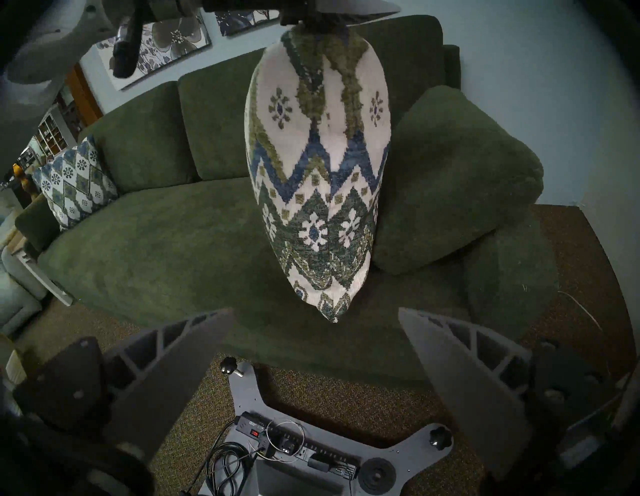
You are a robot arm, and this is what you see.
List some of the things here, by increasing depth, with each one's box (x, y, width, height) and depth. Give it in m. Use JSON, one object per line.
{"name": "green couch cushion", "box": [464, 210, 94, 131], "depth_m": 0.307}
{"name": "green couch cushion", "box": [372, 86, 171, 188], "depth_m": 0.312}
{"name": "green couch", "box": [16, 16, 541, 372], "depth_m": 0.343}
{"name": "black power strip", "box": [236, 412, 124, 68], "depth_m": 0.561}
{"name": "green couch cushion", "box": [352, 15, 94, 113], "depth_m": 0.614}
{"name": "green couch cushion", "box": [38, 178, 428, 209], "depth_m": 0.698}
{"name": "green couch cushion", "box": [178, 49, 85, 131], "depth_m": 0.853}
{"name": "floral wall picture", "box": [216, 10, 63, 26], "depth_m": 0.925}
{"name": "green couch cushion", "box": [78, 82, 119, 111], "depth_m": 1.011}
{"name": "floral wall picture", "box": [96, 16, 114, 74], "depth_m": 1.023}

